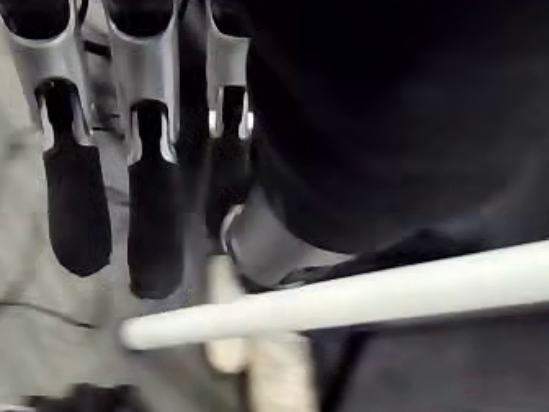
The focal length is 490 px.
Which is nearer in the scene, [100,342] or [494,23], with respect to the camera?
[494,23]

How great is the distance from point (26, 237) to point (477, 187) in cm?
86.3

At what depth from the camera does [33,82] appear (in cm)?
10.5

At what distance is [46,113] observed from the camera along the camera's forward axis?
11.0 cm

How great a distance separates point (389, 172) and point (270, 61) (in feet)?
0.075

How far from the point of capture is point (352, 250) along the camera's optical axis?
0.328 feet

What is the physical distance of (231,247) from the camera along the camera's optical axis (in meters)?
0.117

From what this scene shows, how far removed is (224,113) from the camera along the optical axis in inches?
4.68

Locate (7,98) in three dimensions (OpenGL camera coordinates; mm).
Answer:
(-503, 200, -847)

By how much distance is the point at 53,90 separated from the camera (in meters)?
0.106

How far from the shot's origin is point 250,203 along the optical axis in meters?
0.095

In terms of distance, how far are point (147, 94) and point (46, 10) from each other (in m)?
0.033

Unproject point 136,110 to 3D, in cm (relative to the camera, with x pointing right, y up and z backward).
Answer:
(-3.7, 2.5, -12.4)

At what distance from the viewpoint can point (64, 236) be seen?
0.408ft

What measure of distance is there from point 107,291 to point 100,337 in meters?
0.094

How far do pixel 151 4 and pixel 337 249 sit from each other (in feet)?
0.199

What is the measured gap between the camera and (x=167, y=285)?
0.142 meters

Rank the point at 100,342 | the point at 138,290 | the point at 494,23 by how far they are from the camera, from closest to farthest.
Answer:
the point at 494,23 → the point at 138,290 → the point at 100,342

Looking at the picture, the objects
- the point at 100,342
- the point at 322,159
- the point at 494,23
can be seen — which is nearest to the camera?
the point at 494,23

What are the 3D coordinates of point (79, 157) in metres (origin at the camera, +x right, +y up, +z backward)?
(-0.050, 0.012, -0.118)

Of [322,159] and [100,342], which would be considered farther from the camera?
[100,342]

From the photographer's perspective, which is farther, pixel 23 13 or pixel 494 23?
pixel 23 13

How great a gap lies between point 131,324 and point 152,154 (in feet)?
2.239
